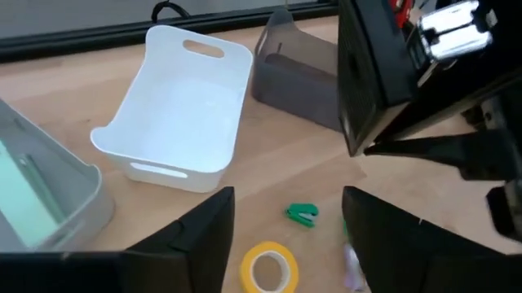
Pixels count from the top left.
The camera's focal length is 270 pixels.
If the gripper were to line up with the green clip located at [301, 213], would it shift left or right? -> right
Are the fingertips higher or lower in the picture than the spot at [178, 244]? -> higher
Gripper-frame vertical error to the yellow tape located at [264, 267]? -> down by 173 mm
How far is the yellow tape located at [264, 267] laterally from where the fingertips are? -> left by 9 mm
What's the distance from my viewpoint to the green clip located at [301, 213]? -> about 328 mm
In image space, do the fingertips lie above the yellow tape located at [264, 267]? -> yes
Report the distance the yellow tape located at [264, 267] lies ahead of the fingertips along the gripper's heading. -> about 139 mm
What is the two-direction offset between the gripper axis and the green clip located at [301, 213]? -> right by 37 mm / down by 131 mm
